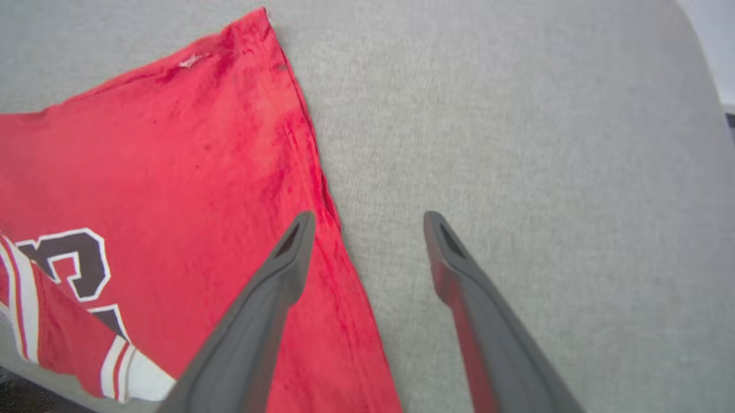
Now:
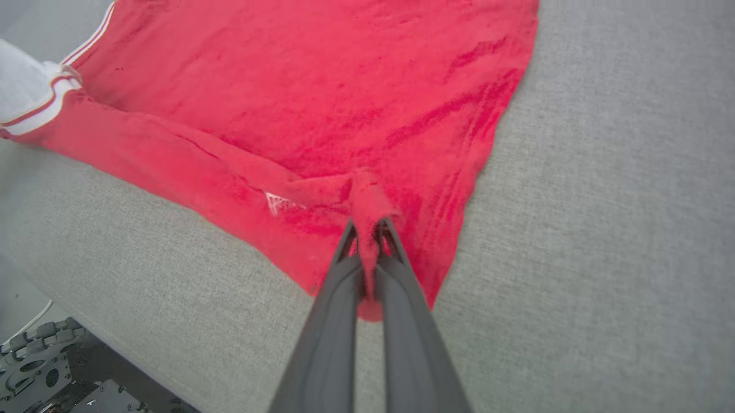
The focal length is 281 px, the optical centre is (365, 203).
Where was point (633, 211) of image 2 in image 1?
[475, 198]
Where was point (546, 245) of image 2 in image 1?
[404, 235]
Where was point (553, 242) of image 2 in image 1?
[410, 232]
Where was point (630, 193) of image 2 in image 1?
[473, 182]
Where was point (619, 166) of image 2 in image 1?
[465, 160]
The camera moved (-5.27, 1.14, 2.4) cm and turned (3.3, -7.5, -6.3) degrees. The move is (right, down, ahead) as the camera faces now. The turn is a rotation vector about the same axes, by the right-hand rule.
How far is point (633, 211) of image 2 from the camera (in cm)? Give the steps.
Match in image 1: (475, 198)
Lens distortion: too large to triangulate
Depth ~ 14.8 cm
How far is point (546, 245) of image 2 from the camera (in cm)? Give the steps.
Match in image 1: (404, 235)
Lens distortion: small
Without the rotation = (404, 235) rotated by (-3.3, 7.5, 6.3) degrees = (438, 259)
Shift in x = 438 - 546 = -108 px
Pixels from centre = 438 - 365 = 73 px
Depth = (focal length * move right - pixels from centre * move ahead) / shift = (281 * (-5.27) - 73 * 2.4) / (-108) = (-1480.87 - 175.2) / (-108) = -1656.07 / (-108) = 15.3 cm
